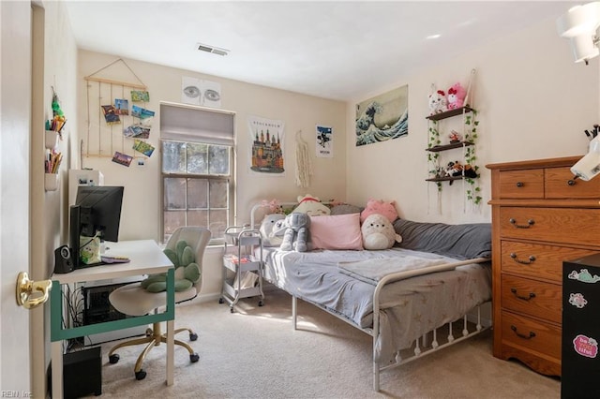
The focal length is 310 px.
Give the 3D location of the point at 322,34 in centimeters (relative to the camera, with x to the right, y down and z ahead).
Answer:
(18, -134, 250)

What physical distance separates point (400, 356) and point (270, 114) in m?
2.87

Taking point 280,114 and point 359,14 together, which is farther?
point 280,114

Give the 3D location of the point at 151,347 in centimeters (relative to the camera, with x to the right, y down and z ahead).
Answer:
(-99, 99, 207)

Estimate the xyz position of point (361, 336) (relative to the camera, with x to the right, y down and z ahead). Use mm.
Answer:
(489, 1093, 2465)

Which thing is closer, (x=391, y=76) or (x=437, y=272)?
(x=437, y=272)

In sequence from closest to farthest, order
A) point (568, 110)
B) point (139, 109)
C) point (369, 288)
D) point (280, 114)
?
point (369, 288), point (568, 110), point (139, 109), point (280, 114)

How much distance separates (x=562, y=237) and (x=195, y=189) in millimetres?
3114

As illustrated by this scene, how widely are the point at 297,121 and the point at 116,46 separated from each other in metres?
2.02

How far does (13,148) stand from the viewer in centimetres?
61

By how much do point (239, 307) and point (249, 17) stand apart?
2602 mm

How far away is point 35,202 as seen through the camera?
1.48 metres

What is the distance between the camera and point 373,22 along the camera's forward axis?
2330 mm

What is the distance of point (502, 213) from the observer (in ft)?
6.81

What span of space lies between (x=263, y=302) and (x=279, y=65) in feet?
8.05

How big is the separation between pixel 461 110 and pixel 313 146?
5.94ft

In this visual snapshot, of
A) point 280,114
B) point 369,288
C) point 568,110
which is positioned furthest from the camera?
point 280,114

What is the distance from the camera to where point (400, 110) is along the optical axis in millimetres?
3482

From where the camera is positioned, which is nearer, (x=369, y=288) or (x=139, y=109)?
(x=369, y=288)

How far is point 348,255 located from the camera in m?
2.80

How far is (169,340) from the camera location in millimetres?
1837

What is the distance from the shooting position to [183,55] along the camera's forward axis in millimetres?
2928

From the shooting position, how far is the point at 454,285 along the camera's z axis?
203 cm
